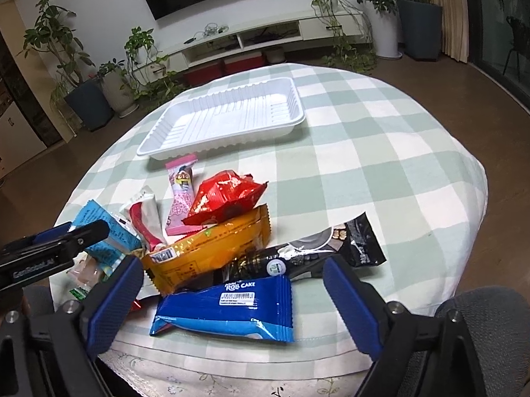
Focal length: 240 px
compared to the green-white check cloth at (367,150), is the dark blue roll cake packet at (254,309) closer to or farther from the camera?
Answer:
closer
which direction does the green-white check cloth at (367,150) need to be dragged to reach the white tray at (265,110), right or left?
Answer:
left
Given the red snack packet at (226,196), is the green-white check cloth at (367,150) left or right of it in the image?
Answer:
right
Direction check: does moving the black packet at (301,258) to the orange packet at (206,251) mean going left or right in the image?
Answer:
left
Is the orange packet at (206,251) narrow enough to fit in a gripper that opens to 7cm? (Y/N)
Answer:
Y
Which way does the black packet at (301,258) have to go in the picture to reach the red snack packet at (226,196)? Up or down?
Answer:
up
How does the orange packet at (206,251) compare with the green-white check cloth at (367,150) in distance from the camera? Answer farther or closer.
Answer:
closer
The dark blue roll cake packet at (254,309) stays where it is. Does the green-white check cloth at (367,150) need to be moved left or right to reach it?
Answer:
left
